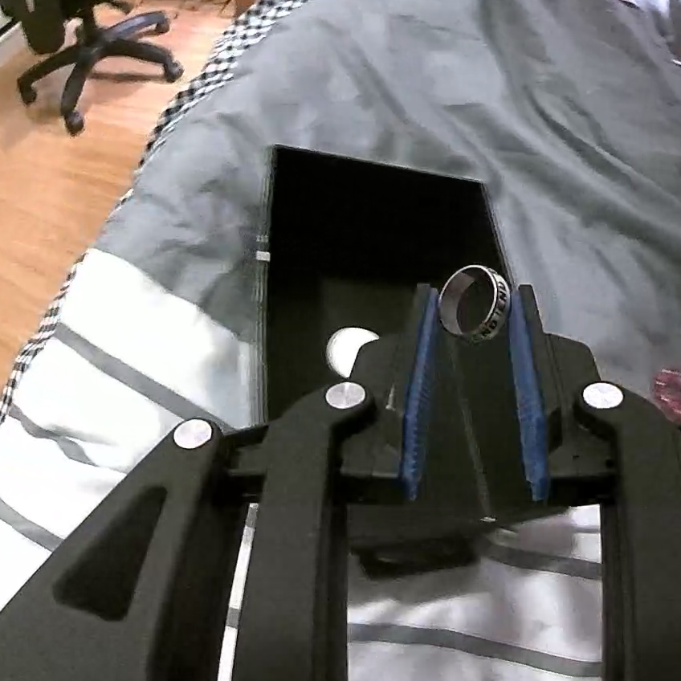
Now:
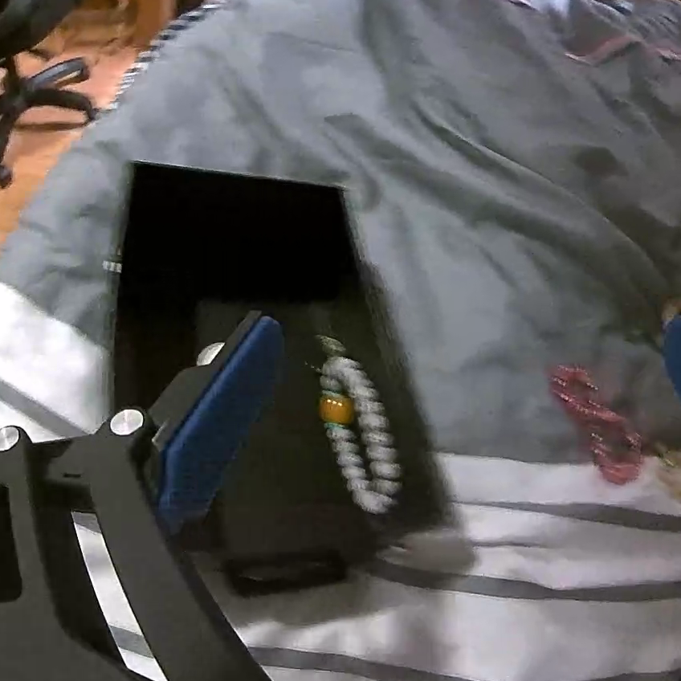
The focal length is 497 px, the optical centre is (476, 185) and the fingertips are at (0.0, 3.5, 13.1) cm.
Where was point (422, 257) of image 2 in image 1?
[541, 253]
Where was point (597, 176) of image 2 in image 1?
out of view
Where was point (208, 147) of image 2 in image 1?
[334, 126]
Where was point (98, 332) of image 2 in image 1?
[225, 314]
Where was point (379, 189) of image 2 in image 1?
[501, 182]
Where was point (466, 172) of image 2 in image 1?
[583, 172]
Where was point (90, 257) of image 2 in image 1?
[215, 234]
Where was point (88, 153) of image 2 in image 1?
[209, 125]
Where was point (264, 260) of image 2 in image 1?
[395, 246]
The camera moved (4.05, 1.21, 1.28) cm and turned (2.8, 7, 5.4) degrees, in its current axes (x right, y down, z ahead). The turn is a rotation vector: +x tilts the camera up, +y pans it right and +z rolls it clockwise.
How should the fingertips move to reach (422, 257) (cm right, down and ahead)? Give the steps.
Match in image 1: (541, 253)
Lens distortion: small
Without the rotation = (541, 253) rotated by (-2.8, -7, -5.4) degrees = (487, 274)
Parallax in x = 487 - 422 = 65 px
Pixels from centre = 487 - 476 = 11 px
Depth = (focal length * move right - pixels from centre * move ahead) / parallax = (497 * 4.05 - 11 * 1.28) / 65 = (2012.85 - 14.08) / 65 = 1998.77 / 65 = 30.8 cm
Right of the camera = (x - centre x) * depth / focal length = (422 - 476) * 30.8 / 497 = -3.3 cm
Down from the camera = (y - centre y) * depth / focal length = (257 - 185) * 30.8 / 497 = 4.5 cm
From the fingertips = (right, down, depth) - fingertips = (-3.3, 4.5, 30.8) - (0.0, 3.5, 13.1) = (-3.3, 1.0, 17.7) cm
Would the fingertips close on that exact spot? no
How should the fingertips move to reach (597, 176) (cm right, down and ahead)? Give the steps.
Match in image 1: out of view, so can't triangulate
Depth by eye ≈ 35.4 cm
Right of the camera ≈ 8.8 cm
Down from the camera ≈ -0.7 cm
From the fingertips = (right, down, depth) - fingertips = (8.8, -0.7, 35.4) - (0.0, 3.5, 13.1) = (8.8, -4.2, 22.3) cm
Would the fingertips close on that exact spot? no
